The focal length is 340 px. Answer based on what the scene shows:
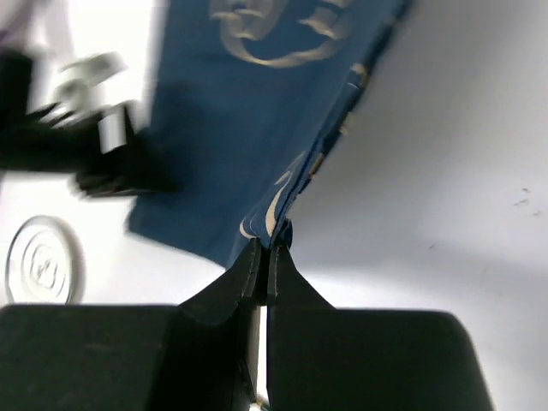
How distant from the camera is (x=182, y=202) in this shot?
1.439 feet

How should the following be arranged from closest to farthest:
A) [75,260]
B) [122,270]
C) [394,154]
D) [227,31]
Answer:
1. [394,154]
2. [227,31]
3. [122,270]
4. [75,260]

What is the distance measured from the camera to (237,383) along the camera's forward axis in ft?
0.218

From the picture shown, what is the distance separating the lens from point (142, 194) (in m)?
0.458

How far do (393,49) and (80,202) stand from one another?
50.5 centimetres

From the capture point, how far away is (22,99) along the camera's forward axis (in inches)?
11.17

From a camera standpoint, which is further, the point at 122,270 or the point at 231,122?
the point at 122,270

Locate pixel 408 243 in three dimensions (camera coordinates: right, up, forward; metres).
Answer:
(0.123, -0.039, 0.325)

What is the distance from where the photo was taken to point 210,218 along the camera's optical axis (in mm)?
421

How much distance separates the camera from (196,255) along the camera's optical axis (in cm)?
43.1

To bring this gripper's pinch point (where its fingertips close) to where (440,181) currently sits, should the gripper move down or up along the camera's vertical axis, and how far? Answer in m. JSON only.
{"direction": "up", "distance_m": 0.039}

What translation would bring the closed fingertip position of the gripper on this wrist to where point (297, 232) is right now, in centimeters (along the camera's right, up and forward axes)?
(2.3, -1.3, 22.3)

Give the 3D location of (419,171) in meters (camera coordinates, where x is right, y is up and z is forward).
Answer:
(0.133, 0.030, 0.325)

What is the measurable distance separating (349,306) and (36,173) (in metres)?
0.339

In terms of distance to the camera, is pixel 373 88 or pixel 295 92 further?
pixel 295 92

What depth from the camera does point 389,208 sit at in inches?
13.17

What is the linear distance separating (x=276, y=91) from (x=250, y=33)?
0.079 m

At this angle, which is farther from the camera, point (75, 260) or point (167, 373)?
point (75, 260)

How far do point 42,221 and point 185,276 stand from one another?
12.97 inches

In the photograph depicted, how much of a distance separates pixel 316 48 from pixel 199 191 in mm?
219

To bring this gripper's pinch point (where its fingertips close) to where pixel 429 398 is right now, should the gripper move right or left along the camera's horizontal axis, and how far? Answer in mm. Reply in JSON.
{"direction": "right", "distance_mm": 19}

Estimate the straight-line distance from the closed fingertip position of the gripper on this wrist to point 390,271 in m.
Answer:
0.219

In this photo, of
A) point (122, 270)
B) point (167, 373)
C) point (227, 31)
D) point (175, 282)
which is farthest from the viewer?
point (122, 270)

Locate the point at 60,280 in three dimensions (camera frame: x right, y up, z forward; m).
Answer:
(-0.364, -0.127, 0.546)

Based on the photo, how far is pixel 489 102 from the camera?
30.3 centimetres

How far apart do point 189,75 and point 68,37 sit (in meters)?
0.322

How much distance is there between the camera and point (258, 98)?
0.390 m
